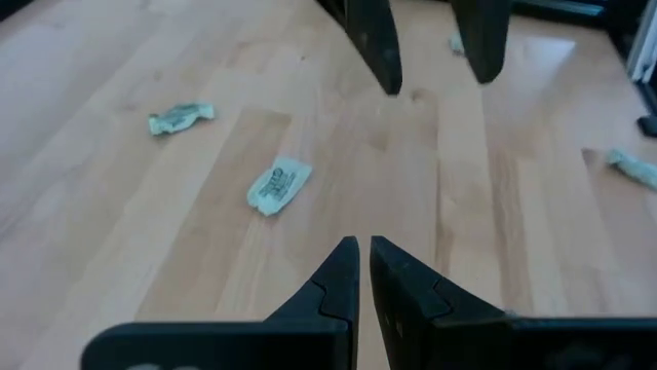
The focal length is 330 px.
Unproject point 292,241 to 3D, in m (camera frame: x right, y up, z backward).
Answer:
(-0.028, -0.038, -0.241)

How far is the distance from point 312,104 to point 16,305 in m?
0.264

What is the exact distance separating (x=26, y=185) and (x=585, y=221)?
44.2 centimetres

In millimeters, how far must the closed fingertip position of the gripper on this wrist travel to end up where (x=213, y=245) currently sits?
157

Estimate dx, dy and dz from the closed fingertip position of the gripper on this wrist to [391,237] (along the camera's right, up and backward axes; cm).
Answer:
(3.5, -1.7, -13.9)

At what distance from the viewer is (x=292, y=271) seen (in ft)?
0.747

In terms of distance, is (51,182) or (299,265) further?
(51,182)

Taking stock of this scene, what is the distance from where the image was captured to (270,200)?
0.836 ft

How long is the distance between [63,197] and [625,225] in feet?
1.459

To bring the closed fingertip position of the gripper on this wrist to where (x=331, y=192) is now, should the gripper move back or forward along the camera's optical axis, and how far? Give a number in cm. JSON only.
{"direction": "forward", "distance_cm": 15.8}

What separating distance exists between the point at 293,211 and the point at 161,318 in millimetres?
111

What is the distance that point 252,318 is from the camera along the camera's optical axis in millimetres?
208

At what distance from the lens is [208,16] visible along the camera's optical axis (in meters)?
0.402

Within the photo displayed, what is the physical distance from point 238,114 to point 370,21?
0.228m

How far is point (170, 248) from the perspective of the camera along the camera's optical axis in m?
0.231

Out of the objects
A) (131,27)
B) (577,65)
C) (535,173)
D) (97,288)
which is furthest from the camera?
(577,65)

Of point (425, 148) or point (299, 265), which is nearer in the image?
point (299, 265)

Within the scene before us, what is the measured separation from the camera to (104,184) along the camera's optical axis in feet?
0.839

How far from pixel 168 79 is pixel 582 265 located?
398 millimetres

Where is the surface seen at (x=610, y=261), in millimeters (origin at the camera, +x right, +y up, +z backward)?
(213, -55, -251)

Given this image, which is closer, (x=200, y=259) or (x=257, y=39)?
(x=200, y=259)

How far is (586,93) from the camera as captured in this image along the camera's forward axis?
1.225ft

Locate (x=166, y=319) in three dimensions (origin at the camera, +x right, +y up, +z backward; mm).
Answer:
(-102, -80, -204)

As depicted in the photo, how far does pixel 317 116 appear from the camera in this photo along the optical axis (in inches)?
12.48

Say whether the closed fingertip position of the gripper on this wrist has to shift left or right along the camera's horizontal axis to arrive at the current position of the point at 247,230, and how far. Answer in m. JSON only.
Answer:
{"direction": "left", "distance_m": 0.071}

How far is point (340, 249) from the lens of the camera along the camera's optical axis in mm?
95

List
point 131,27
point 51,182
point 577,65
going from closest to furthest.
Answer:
point 51,182 → point 131,27 → point 577,65
